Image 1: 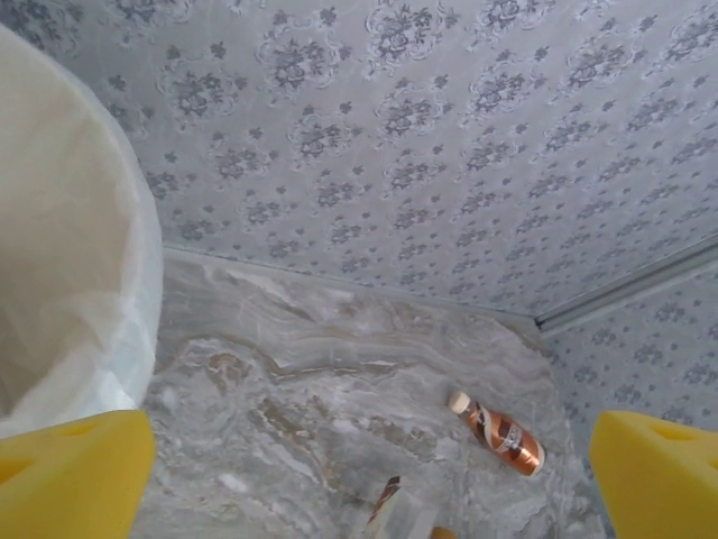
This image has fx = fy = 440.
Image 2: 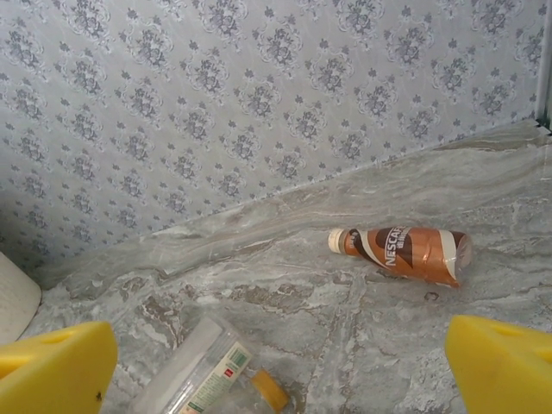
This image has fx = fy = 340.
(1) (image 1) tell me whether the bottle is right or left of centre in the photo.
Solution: right
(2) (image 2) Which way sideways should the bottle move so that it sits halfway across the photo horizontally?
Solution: left
